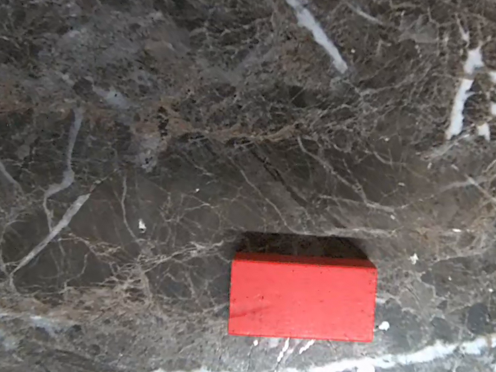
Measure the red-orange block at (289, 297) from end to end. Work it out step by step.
True span ≈ 5.9 cm
Edges: (229, 293), (375, 303)
Span in pixels = √((375 − 229)² + (303 − 293)²) = 146 px
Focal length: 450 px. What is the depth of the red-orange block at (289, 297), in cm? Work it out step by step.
Depth = focal length × true span ÷ span in pixels = 450 × 5.9 ÷ 146 = 18.2 cm
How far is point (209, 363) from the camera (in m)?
0.19
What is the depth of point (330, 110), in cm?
19.2
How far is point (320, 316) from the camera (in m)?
0.18
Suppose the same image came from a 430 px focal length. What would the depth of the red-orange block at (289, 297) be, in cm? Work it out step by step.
Depth = focal length × true span ÷ span in pixels = 430 × 5.9 ÷ 146 = 17.4 cm
